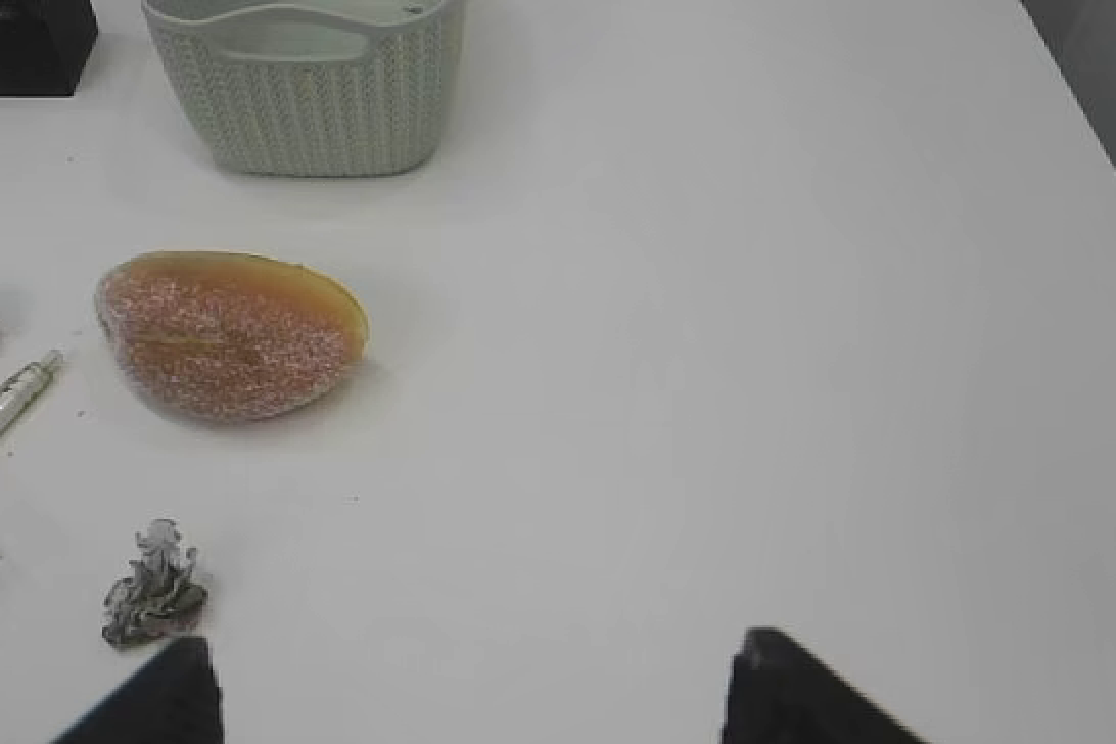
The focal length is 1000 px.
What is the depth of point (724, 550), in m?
0.391
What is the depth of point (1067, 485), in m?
0.409
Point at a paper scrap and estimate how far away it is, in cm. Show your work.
Pixel: (152, 585)
Edge pixels: (127, 576), (197, 613)
Size in the image = sqrt((197 - 127)^2 + (613 - 576)^2) = 79 px
Real size: about 2.8 cm
Depth = focal length * real size / size in the image = 1000 * 2.8 / 79 = 35.4 cm
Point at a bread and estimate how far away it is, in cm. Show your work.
Pixel: (229, 332)
Edge pixels: (109, 339), (368, 339)
Size in the image = 368 - 109 = 259 px
Real size: about 10.5 cm
Depth = focal length * real size / size in the image = 1000 * 10.5 / 259 = 40.5 cm
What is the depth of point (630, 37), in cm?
61.3
